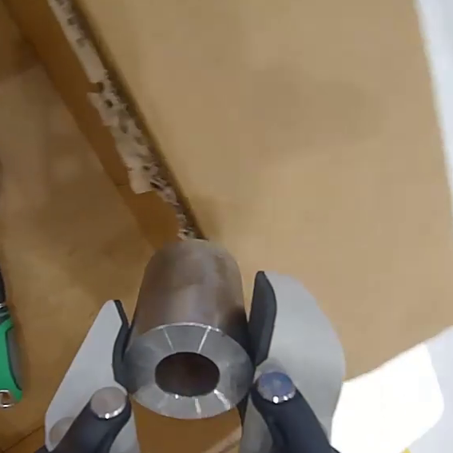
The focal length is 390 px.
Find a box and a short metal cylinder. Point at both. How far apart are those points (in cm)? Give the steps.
Box: at (166, 53), depth ~ 15.4 cm
Short metal cylinder: at (187, 352), depth ~ 11.4 cm
Offset in the image plane ~ 11.5 cm
Depth offset = 15.4 - 11.4 = 4.0 cm
Distance = sqrt(offset in the image plane**2 + depth offset**2) = sqrt(11.5**2 + 4.0**2) = 12.2 cm
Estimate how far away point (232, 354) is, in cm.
10.4
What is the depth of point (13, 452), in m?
0.342
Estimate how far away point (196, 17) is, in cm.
15.1
